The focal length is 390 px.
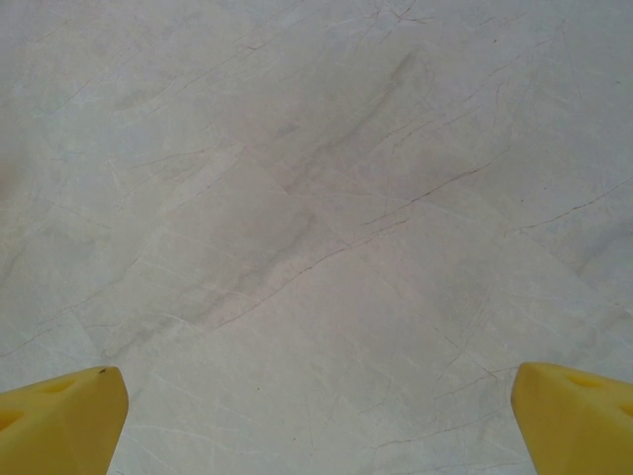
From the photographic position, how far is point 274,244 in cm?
20.6

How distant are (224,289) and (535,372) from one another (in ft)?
0.523

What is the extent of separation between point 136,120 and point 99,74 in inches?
2.20

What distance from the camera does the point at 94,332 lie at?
0.236 metres

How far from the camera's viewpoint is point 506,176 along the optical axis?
174mm

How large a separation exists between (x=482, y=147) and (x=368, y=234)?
66mm

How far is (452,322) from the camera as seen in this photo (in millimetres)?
171

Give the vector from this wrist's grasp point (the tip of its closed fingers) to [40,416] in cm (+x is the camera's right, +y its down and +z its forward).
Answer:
(-4.9, -0.4, -2.6)

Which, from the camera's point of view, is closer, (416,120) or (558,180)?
(558,180)

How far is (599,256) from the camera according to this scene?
157 mm

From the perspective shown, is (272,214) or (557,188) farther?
(272,214)

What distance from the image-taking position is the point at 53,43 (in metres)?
0.296

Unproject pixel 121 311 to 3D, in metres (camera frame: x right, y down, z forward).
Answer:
(-0.114, 0.043, 0.232)

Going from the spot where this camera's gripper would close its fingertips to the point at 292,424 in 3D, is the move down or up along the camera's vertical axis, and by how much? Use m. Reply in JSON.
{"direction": "down", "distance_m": 0.055}

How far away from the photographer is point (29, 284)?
0.855 ft

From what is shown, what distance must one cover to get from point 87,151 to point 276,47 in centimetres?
14.7

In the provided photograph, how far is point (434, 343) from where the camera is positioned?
0.565 ft

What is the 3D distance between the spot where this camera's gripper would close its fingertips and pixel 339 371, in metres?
0.096

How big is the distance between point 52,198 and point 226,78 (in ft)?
0.489

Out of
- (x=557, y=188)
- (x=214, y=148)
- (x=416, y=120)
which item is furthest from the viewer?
(x=214, y=148)

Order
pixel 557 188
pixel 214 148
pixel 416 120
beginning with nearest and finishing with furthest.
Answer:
pixel 557 188, pixel 416 120, pixel 214 148

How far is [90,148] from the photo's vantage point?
0.862ft

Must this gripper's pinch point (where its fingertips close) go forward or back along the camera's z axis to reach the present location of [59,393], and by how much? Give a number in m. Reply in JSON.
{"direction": "back", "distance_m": 0.017}

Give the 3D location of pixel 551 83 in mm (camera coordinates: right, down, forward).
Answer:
(108, -70, 174)

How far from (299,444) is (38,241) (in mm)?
221

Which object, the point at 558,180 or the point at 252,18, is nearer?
the point at 558,180

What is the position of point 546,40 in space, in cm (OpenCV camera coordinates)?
(10.8, -9.2, 17.8)
